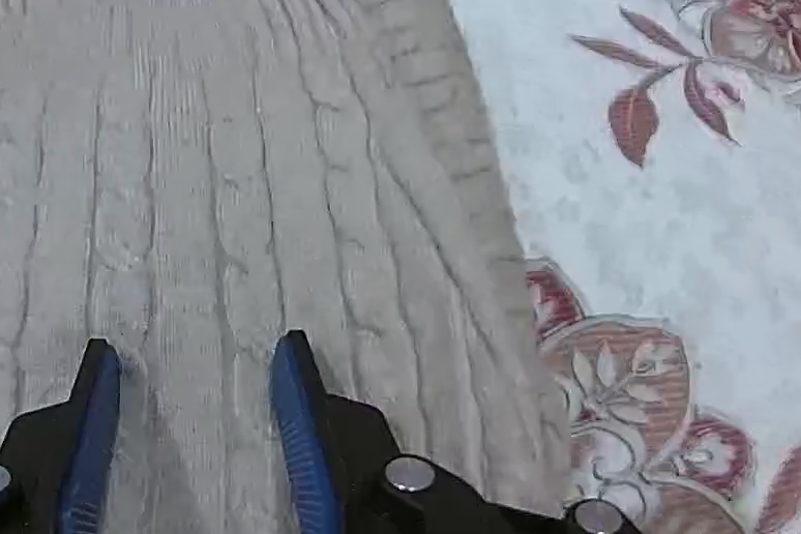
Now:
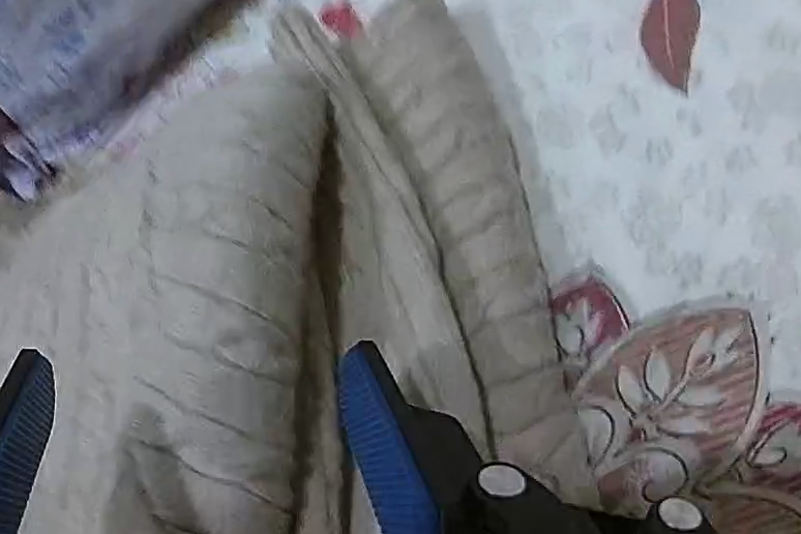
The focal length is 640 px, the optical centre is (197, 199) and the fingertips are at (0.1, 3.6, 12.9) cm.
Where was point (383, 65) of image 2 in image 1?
[389, 11]
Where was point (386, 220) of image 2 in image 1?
[393, 132]
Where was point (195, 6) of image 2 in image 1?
out of view
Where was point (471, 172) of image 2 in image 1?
[464, 127]
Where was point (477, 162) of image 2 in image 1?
[470, 122]
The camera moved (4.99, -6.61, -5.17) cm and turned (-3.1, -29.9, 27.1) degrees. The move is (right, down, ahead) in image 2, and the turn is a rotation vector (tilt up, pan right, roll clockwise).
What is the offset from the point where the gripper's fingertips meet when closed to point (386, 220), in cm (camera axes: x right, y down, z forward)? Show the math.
In image 1: (393, 132)
Lens distortion: small
With the camera's turn undone = (393, 132) rotated by (3.1, 29.9, -27.1) degrees = (774, -146)
Disparity in x = 774 - 386 = 388 px
Pixels from centre = 774 - 197 = 577 px
Depth = (focal length * move right - pixels from centre * move ahead) / disparity = (640 * 4.99 - 577 * (-5.17)) / 388 = (3193.6 - (-2983.09)) / 388 = 6176.69 / 388 = 15.9 cm
Right of the camera ~ 4.9 cm
Down from the camera ~ 0.6 cm
From the fingertips = (right, down, depth) - fingertips = (4.9, 0.6, 15.9) - (0.1, 3.6, 12.9) = (4.8, -3.0, 3.0) cm
Between the fingers? no
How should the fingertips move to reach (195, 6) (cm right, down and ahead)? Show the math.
In image 1: out of view, so can't triangulate
Estimated depth ~ 29.8 cm
Right of the camera ~ -0.1 cm
Down from the camera ~ -9.3 cm
From the fingertips = (right, down, depth) - fingertips = (-0.1, -9.3, 29.8) - (0.1, 3.6, 12.9) = (-0.2, -12.9, 16.9) cm
Between the fingers? no
